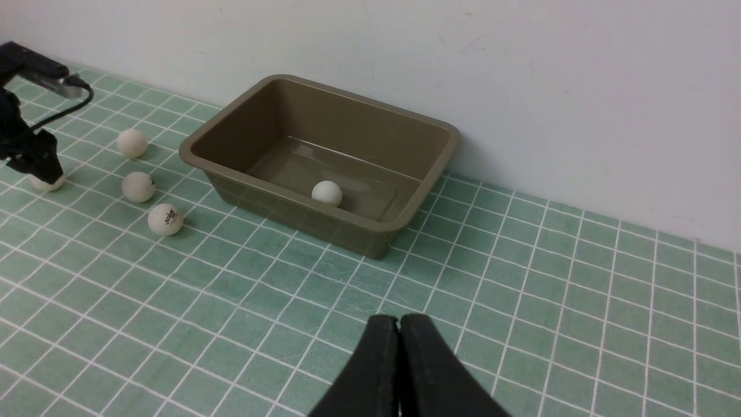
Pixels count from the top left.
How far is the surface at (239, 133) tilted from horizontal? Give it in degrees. 82 deg
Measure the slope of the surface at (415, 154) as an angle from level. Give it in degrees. 87 deg
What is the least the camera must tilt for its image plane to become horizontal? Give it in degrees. 46 deg
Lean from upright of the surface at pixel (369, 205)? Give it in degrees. 90 deg
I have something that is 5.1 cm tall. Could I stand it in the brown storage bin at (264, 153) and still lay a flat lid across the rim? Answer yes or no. yes
